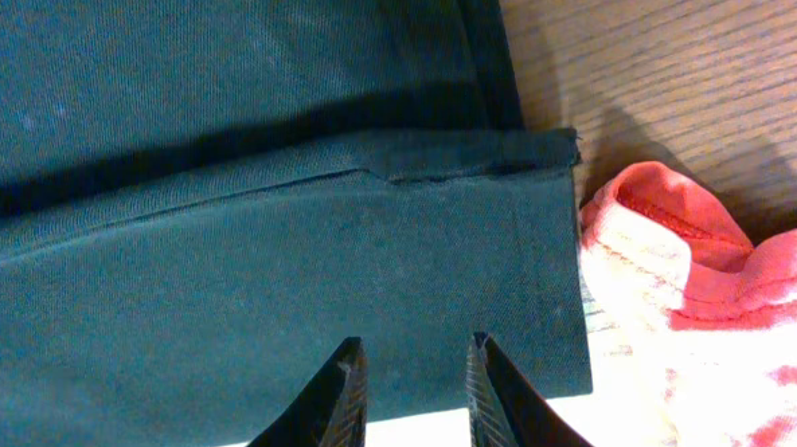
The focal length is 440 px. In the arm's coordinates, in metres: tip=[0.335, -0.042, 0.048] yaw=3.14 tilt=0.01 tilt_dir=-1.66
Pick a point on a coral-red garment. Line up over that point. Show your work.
Coral-red garment: pixel (730, 308)
Going straight down, the gripper lands at: (414, 249)
Offset right in the image ~ 0.091 m
Offset up in the image ~ -0.005 m
Image right, in the arm's axes = (cos(yaw), sin(yaw)) = (cos(3.14), sin(3.14)) = (-1.000, 0.002)
Image up, in the arm's axes = (-sin(yaw), cos(yaw)) = (-0.002, -1.000)
Move = offset right * image right + offset up * image up = 0.091 * (-1.000, 0.002) + (-0.005) * (-0.002, -1.000) = (-0.091, 0.005) m
New position = tip + move = (0.335, -0.042) + (-0.091, 0.005) = (0.244, -0.037) m
Distance to move = sqrt((-0.091)**2 + 0.005**2) = 0.091 m
Already lined up (within 0.02 m)? 0.091 >= 0.02, so no
